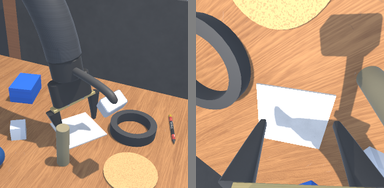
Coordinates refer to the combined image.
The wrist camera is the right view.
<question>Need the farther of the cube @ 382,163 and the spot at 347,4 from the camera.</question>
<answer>The cube @ 382,163</answer>
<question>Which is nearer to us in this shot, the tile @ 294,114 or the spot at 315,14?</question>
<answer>The spot at 315,14</answer>
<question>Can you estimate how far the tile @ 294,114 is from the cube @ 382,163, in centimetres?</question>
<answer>12.6 cm</answer>
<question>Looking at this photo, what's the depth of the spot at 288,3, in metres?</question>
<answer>0.114 m</answer>
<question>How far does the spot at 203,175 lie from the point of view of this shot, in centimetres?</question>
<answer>48.7 cm</answer>
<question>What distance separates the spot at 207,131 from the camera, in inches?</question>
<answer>8.9 in</answer>
